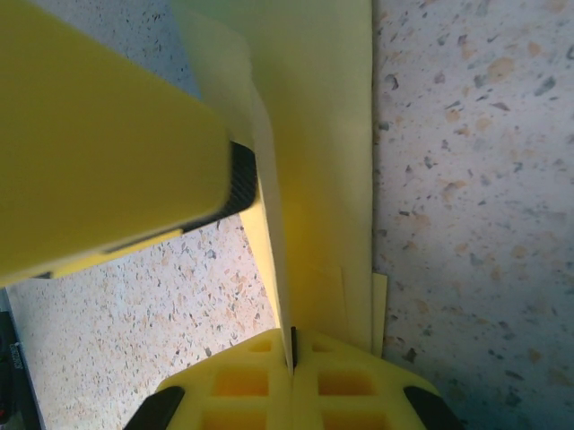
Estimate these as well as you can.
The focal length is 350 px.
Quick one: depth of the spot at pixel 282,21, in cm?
About 10.5 cm.

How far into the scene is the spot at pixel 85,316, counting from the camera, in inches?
9.0 in, roughly.

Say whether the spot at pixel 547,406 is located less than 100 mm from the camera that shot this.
Yes

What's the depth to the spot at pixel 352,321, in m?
It's 0.087 m away.

